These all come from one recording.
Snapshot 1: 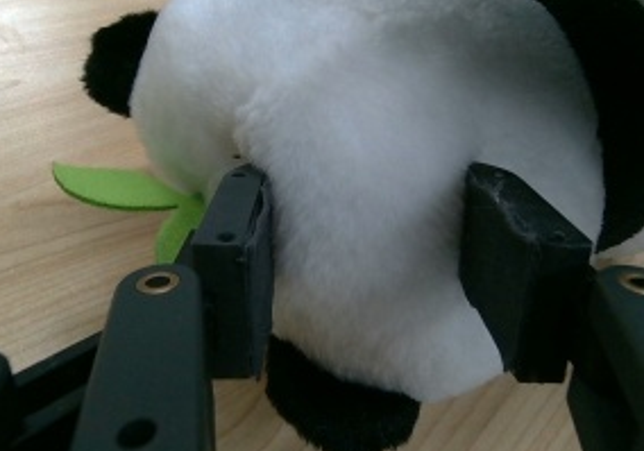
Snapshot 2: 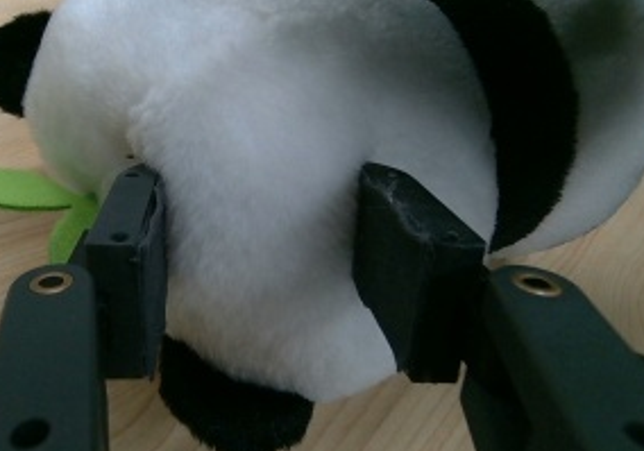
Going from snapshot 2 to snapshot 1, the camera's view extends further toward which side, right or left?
Left.
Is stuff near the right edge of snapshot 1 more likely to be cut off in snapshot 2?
No.
